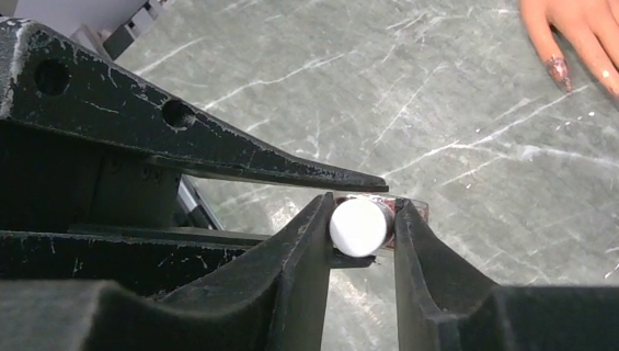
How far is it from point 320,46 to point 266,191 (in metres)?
0.15

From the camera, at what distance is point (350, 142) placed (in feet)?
1.48

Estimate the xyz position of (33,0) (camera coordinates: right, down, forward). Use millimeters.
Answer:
(-292, -188, 541)

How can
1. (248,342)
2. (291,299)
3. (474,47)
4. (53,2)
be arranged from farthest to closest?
1. (53,2)
2. (474,47)
3. (291,299)
4. (248,342)

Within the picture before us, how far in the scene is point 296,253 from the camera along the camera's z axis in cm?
9.6

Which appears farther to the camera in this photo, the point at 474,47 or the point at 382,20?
the point at 382,20

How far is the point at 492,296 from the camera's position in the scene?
0.03 m

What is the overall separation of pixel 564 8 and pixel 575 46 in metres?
0.03

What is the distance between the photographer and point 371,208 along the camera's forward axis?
12.7cm

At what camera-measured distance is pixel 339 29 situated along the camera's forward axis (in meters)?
0.47

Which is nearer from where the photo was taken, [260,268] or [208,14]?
[260,268]

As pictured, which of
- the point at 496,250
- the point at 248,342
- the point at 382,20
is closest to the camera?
the point at 248,342

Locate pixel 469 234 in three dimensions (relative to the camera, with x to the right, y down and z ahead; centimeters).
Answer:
(13.7, 5.0, 39.5)

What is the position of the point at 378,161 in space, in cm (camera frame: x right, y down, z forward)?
(6.4, -1.3, 43.6)

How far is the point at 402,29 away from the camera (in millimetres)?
444

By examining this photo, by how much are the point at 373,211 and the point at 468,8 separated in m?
0.36

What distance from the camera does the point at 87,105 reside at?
0.11m

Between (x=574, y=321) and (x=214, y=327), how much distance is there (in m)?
0.03

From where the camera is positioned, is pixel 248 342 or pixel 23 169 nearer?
pixel 248 342

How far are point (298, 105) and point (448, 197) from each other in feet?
0.57

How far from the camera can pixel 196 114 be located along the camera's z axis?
0.449ft

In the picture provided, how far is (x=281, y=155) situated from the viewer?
151mm

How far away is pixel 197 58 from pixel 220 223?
0.18m
